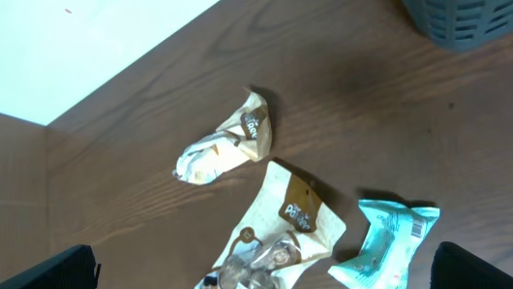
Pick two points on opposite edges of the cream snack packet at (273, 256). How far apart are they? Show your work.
Physical span ≈ 11.6 cm
Endpoints: (232, 231), (301, 273)
Span in the image = √((301 − 232)² + (273 − 231)²) = 81 px
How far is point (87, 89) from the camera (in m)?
0.73
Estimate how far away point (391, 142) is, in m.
0.40
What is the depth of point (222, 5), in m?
0.59
